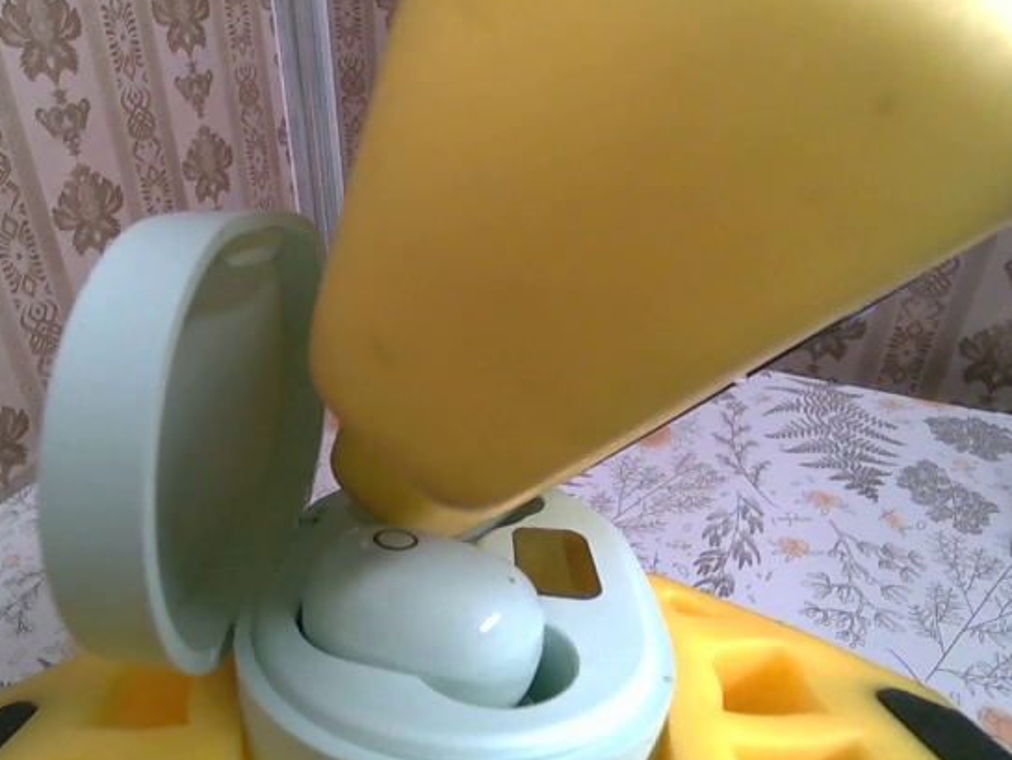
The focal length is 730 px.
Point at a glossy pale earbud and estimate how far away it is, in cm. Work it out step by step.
Location: (429, 608)
Opposite edges: (312, 567), (541, 650)
Apparent span = sqrt((541 - 312)**2 + (650 - 567)**2) = 244 px
Real span ~ 2.1 cm
Distance from the camera = focal length * real span / apparent span = 730 * 2.1 / 244 = 6.3 cm
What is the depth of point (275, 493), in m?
0.089
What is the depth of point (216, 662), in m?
0.063
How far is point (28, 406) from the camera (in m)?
0.563
